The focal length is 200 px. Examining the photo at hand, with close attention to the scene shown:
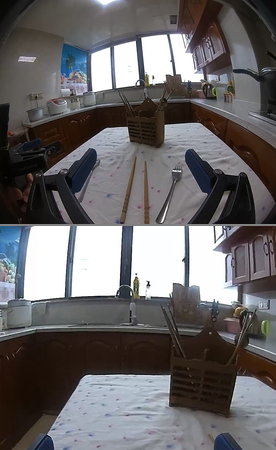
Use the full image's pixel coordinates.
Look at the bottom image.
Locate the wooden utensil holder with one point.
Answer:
(202,384)

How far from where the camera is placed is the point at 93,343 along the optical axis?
4.578ft

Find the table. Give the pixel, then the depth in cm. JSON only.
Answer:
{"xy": [118, 416], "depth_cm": 34.8}

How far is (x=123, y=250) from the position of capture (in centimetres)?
188.6

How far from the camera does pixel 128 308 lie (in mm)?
1847

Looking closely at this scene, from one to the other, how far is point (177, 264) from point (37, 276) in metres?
1.456

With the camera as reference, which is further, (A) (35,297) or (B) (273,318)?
(A) (35,297)

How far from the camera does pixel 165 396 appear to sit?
1.472ft

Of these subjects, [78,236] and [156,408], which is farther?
[78,236]

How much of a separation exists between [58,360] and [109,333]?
0.442 metres

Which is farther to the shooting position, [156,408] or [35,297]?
[35,297]

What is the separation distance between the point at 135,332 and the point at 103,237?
124.4cm

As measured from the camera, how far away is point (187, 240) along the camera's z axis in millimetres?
1765

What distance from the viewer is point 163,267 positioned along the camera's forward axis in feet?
6.035

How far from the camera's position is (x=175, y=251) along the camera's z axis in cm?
180.8

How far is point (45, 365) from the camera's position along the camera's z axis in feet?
4.699

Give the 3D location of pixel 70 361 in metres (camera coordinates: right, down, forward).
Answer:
(-0.495, 0.165, 1.422)

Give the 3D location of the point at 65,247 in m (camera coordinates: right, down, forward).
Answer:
(-0.758, -1.019, 1.948)

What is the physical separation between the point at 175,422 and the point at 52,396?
54.94 inches
